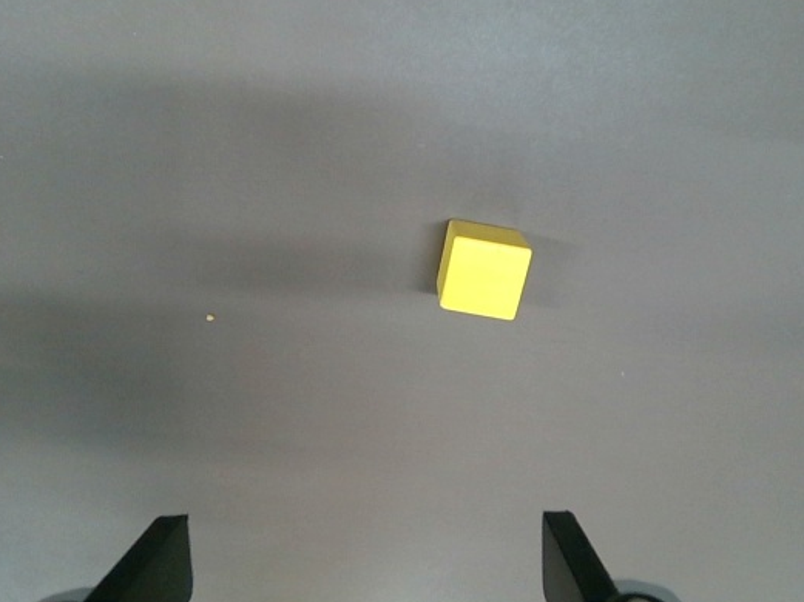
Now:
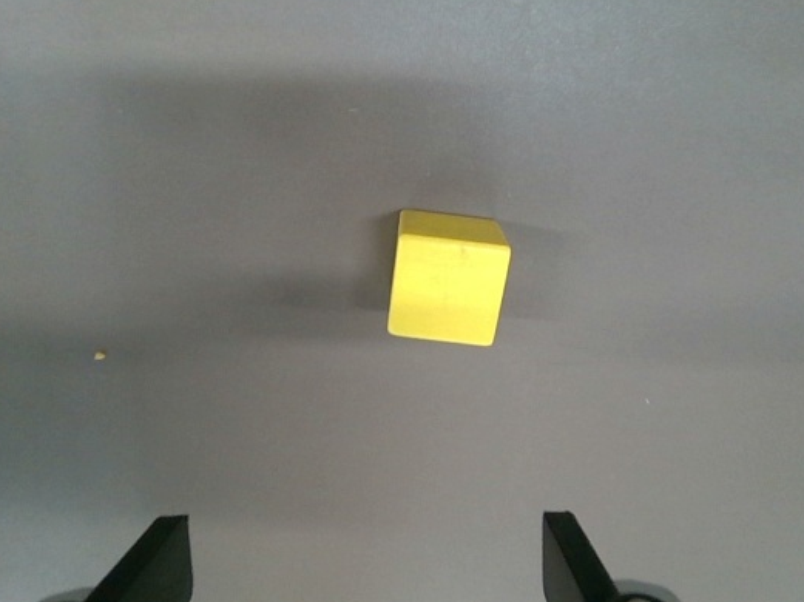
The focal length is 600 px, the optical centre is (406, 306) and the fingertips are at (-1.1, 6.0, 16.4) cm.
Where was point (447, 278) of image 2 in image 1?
[486, 269]
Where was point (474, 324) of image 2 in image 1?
[502, 304]
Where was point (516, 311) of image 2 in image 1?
[529, 298]
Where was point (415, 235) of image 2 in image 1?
[464, 237]
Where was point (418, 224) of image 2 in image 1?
[465, 230]
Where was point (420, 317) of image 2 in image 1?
[463, 296]
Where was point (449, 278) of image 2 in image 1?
[487, 269]
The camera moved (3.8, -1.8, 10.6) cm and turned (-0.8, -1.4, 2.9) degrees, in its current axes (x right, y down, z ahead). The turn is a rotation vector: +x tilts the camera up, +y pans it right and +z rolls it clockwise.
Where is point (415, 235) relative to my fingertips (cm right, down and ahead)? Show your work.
Same point in image 1: (464, 237)
Lens distortion: small
With the camera's turn undone = (464, 237) rotated by (0.8, 1.4, -2.9) degrees = (475, 225)
Parallax in x = 475 − 415 = 60 px
Pixels from centre = 475 − 406 = 69 px
Depth = (focal length × move right − pixels from centre × move ahead) / parallax = (600 × 3.8 − 69 × 10.6) / 60 = (2280 − 731.4) / 60 = 1548.6 / 60 = 25.8 cm
Right of the camera = (x − centre x) × depth / focal length = (415 − 406) × 25.8 / 600 = 0.4 cm
Down from the camera = (y − centre y) × depth / focal length = (235 − 306) × 25.8 / 600 = -3.1 cm
Offset = (right, down, depth) − fingertips = (0.4, -3.1, 25.8) − (-1.1, 6.0, 16.4) = (1.5, -9.1, 9.4) cm
Between the fingers? no
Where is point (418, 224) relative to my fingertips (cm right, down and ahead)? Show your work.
Same point in image 1: (465, 230)
Lens distortion: small
With the camera's turn undone = (465, 230) rotated by (0.8, 1.4, -2.9) degrees = (476, 218)
Parallax in x = 476 − 418 = 58 px
Pixels from centre = 476 − 406 = 70 px
Depth = (focal length × move right − pixels from centre × move ahead) / parallax = (600 × 3.8 − 70 × 10.6) / 58 = (2280 − 742) / 58 = 1538 / 58 = 26.5 cm
Right of the camera = (x − centre x) × depth / focal length = (418 − 406) × 26.5 / 600 = 0.5 cm
Down from the camera = (y − centre y) × depth / focal length = (224 − 306) × 26.5 / 600 = -3.6 cm
Offset = (right, down, depth) − fingertips = (0.5, -3.6, 26.5) − (-1.1, 6.0, 16.4) = (1.6, -9.6, 10.1) cm
Between the fingers? no
